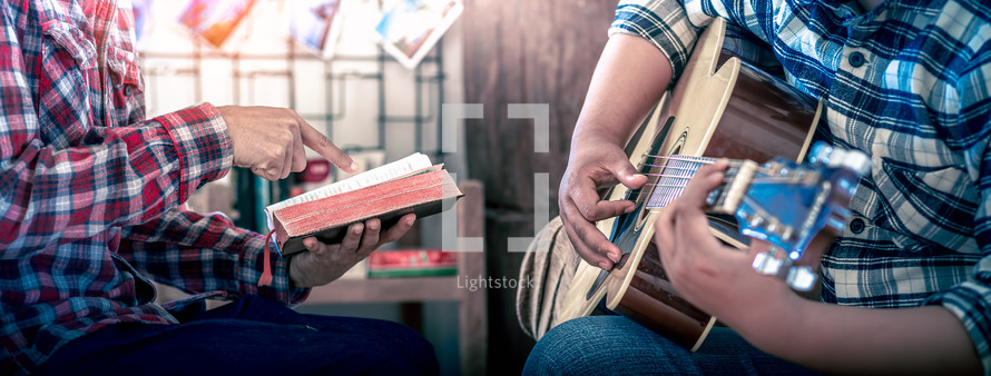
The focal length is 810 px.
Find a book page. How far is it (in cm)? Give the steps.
Location: (356, 181)
Endpoints: (265, 213), (428, 157)
Span in the image = sqrt((428 - 265)^2 + (213 - 157)^2) = 172 px
Actual span ≈ 21.0 cm
Distance = focal length * actual span / span in the image = 810 * 21.0 / 172 = 98.9 cm
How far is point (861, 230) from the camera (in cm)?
92.9
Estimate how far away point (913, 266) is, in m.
0.889
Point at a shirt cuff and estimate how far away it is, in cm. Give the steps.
Location: (198, 146)
Endpoints: (194, 106), (204, 182)
Span in the image = sqrt((204 - 194)^2 + (182 - 106)^2) = 77 px
Actual span ≈ 8.9 cm
Distance = focal length * actual span / span in the image = 810 * 8.9 / 77 = 93.6 cm
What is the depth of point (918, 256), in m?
0.888
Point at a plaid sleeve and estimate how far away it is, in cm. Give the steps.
Location: (205, 256)
Endpoints: (123, 234), (307, 289)
Span in the image = sqrt((307 - 123)^2 + (289 - 234)^2) = 192 px
Actual span ≈ 28.4 cm
Distance = focal length * actual span / span in the image = 810 * 28.4 / 192 = 119.8 cm
